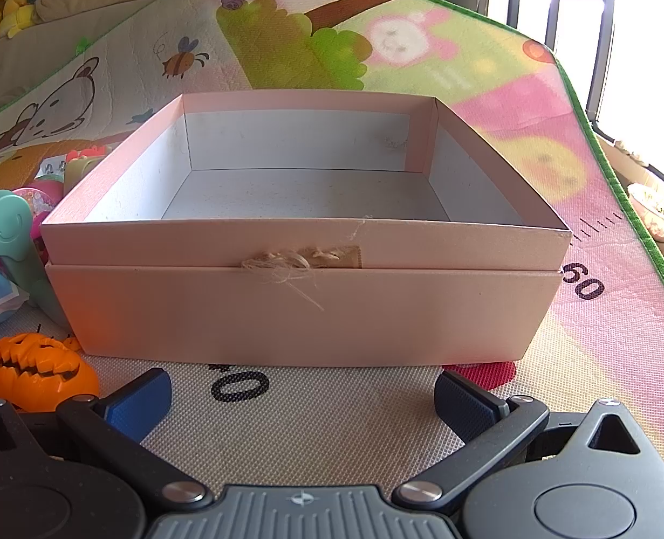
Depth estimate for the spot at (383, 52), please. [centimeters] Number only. 41.9
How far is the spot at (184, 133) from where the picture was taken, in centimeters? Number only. 28.3
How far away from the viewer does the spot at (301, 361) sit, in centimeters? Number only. 15.9
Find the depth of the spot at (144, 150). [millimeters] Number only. 210
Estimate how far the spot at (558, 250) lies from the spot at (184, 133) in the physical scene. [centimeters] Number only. 26.6
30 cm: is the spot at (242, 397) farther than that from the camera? No
